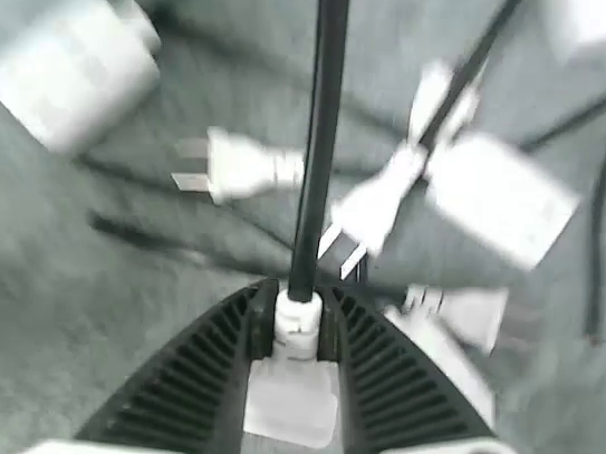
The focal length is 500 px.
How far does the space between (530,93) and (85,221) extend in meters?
0.186

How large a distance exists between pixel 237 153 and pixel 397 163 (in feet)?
0.199

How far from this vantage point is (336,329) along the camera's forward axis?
115mm

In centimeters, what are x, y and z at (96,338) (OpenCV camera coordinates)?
(-8.0, 4.3, 20.3)

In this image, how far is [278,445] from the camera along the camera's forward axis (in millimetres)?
206

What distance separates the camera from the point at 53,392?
0.203 m

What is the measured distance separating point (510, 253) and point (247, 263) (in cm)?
10.2

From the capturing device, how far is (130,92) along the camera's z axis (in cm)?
19.1

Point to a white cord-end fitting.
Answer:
(290,395)

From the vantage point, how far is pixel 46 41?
0.178m

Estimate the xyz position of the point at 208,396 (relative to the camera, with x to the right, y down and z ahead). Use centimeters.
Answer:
(-1.7, 3.0, 9.1)

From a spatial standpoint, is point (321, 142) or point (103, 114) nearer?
point (321, 142)

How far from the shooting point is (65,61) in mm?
176

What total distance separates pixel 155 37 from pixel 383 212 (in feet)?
0.354

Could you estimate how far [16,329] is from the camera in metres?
0.202

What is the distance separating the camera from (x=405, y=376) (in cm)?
9.4

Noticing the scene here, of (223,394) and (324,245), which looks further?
(324,245)
